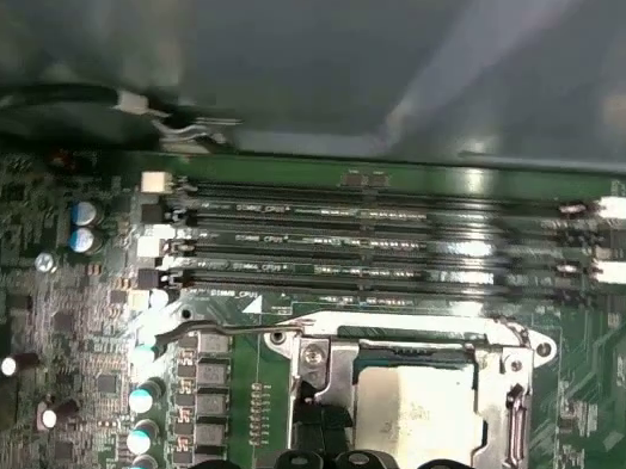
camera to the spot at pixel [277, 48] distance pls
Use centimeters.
approximately 9.0 centimeters
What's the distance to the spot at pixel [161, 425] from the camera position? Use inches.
approximately 6.4 inches
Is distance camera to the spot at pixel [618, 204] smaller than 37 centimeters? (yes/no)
yes
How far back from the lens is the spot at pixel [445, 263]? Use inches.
approximately 6.6 inches
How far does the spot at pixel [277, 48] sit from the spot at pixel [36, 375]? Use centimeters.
approximately 14.3 centimeters
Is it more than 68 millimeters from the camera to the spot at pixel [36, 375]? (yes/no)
yes
